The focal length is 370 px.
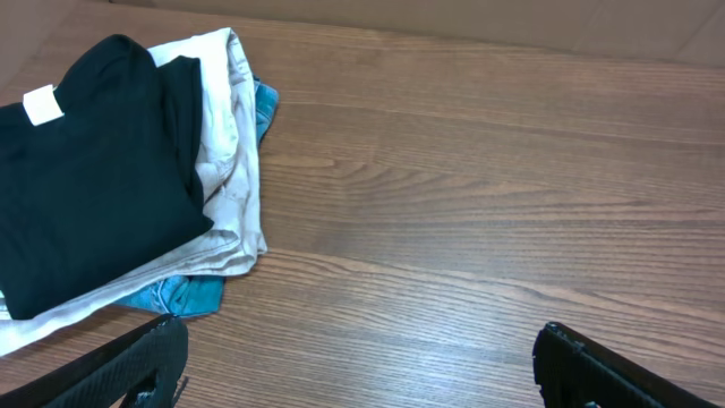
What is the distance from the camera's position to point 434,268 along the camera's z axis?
38.4cm

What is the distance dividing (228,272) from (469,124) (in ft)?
1.123

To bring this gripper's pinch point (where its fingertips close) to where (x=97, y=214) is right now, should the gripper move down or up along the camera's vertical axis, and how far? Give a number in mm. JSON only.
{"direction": "up", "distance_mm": 26}

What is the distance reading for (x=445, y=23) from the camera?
549 mm

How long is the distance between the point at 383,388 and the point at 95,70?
390mm

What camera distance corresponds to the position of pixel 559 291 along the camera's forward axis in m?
0.374

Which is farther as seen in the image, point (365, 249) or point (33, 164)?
point (365, 249)

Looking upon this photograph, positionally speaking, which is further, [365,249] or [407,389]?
[365,249]

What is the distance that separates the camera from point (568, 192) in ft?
1.415

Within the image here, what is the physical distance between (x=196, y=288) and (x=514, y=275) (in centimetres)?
31.5

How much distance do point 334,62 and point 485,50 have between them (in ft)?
0.747

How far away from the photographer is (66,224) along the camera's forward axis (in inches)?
10.68

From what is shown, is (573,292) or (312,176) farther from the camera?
(312,176)

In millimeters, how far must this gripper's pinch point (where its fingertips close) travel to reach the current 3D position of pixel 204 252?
271

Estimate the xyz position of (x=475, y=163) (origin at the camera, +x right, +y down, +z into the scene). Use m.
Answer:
(0.136, -0.050, 0.450)

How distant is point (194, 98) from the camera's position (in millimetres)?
351

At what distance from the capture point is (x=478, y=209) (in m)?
0.419

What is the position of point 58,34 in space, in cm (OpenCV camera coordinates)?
(-46.9, -26.1, 55.9)

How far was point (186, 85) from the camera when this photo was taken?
0.352 m

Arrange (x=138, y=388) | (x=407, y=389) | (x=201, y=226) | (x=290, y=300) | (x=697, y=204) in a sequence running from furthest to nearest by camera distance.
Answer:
(x=697, y=204)
(x=290, y=300)
(x=407, y=389)
(x=201, y=226)
(x=138, y=388)

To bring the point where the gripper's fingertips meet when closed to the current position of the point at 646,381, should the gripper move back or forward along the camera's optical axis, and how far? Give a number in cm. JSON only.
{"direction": "back", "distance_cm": 3.2}

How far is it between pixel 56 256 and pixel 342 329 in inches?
9.37

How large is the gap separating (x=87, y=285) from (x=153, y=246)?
0.064 m

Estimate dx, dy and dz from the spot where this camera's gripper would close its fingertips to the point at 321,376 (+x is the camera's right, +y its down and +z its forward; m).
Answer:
(-0.038, 0.122, 0.238)

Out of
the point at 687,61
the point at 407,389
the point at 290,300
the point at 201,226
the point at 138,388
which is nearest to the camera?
the point at 138,388

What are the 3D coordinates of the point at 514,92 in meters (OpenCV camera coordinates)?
(0.210, -0.156, 0.509)

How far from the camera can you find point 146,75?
1.106 feet
